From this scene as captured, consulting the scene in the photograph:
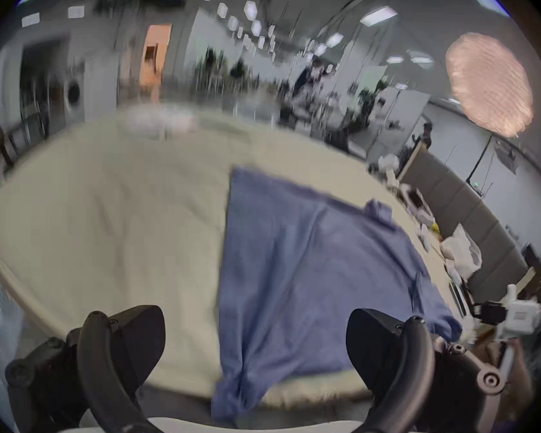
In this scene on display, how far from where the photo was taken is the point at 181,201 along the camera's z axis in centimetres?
32.6

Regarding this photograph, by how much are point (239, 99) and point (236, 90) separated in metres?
1.144

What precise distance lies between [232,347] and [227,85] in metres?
6.838

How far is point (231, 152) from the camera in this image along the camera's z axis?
548 mm

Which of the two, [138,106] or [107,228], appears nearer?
[107,228]

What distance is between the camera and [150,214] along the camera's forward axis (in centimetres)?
27.8

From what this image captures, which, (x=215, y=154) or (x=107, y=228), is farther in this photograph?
(x=215, y=154)

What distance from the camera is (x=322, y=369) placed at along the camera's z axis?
184mm

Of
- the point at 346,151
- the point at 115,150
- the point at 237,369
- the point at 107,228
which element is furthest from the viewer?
the point at 346,151

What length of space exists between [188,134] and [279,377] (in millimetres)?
701

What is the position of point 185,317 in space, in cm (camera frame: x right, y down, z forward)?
(-10.4, 12.4, 18.7)

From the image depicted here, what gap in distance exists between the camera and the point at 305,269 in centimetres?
30.4

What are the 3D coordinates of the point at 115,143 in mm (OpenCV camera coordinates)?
(-474, -237, 402)

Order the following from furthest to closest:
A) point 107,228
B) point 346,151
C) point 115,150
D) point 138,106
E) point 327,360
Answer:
point 346,151 > point 138,106 > point 115,150 > point 107,228 > point 327,360

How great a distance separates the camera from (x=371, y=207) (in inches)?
22.21

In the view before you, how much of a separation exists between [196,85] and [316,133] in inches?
167.11

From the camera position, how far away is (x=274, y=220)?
36.8 centimetres

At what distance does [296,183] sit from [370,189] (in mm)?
474

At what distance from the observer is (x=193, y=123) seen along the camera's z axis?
640 mm

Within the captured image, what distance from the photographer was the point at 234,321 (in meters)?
0.199

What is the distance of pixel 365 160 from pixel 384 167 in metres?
1.970

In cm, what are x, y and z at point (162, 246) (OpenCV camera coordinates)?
(-16.5, 4.5, 24.4)

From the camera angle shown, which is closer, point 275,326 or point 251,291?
point 275,326
